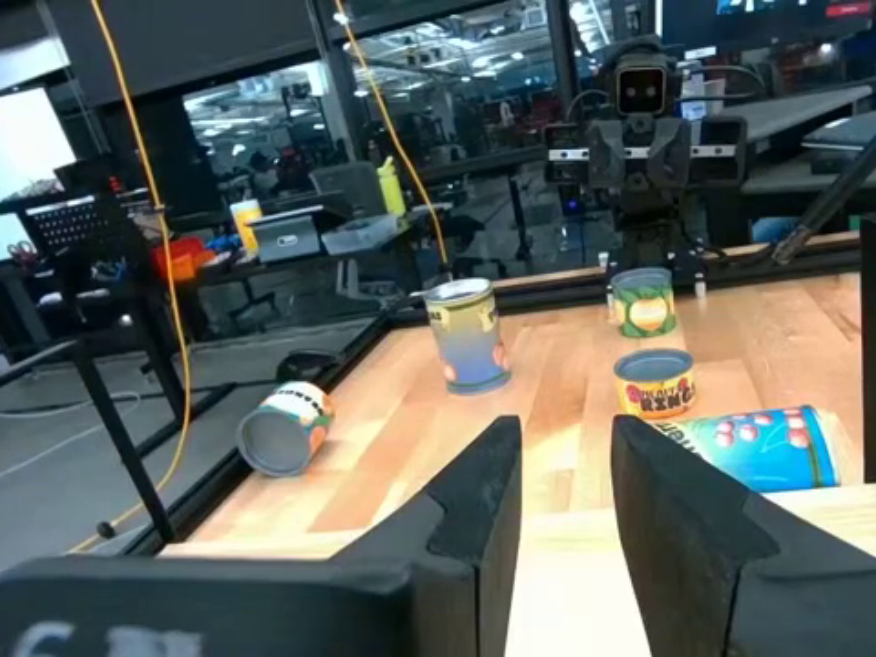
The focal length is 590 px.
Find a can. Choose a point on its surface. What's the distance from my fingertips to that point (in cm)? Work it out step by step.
Where the fingertips would meet: at (563, 438), depth ~ 11.0 cm
Can: at (460, 302), depth ~ 54.6 cm
Ahead = object depth - fingertip depth = 54.6 - 11.0 = 43.6 cm
Right of the fingertips ~ -5.4 cm
Down from the fingertips ~ -4.9 cm
Distance = sqrt(ahead**2 + right**2 + down**2) = sqrt(43.6**2 + (-5.4)**2 + (-4.9)**2) = 44.2 cm
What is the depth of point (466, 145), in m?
3.472
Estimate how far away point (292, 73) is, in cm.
330.5
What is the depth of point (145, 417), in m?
3.092
